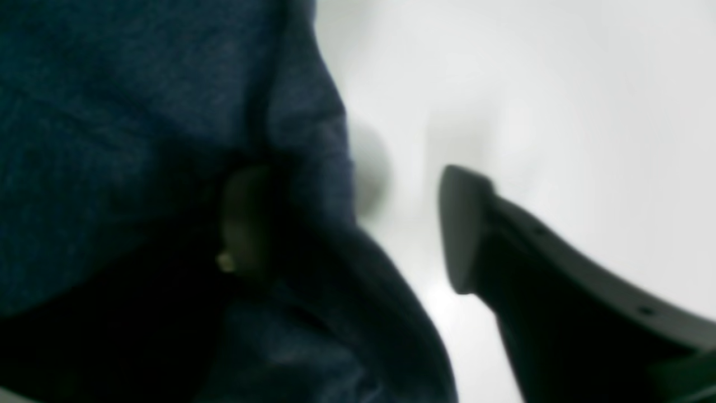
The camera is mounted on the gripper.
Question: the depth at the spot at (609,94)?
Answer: Roughly 17.7 cm

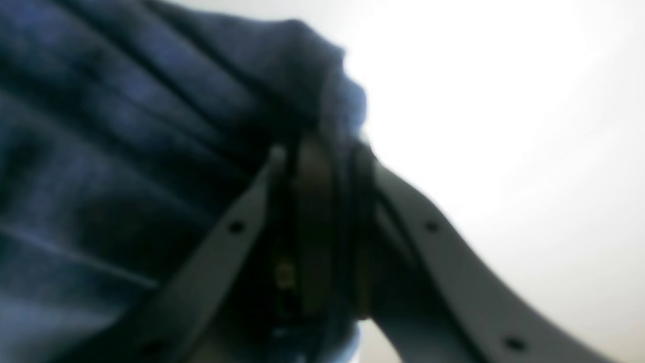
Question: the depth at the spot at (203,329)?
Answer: Roughly 6.2 cm

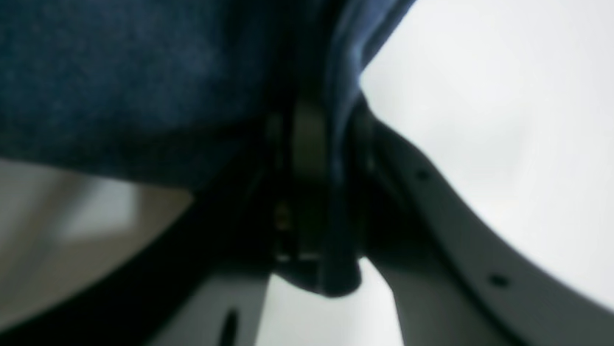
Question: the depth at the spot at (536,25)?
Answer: Roughly 16.7 cm

